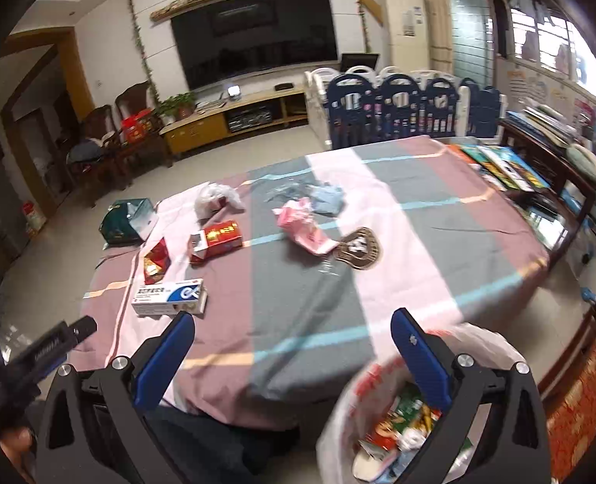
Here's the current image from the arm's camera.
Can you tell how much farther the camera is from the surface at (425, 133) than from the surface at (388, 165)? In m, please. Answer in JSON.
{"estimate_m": 0.99}

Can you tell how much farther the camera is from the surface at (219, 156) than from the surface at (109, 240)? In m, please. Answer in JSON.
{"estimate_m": 1.54}

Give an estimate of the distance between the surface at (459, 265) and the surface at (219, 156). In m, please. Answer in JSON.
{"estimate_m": 2.13}

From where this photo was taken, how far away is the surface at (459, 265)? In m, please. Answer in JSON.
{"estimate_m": 0.31}

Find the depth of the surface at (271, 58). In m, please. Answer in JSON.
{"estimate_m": 1.96}

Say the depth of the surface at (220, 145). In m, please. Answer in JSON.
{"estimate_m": 2.20}

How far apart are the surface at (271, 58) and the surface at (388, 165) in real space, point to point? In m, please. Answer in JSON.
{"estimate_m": 2.32}

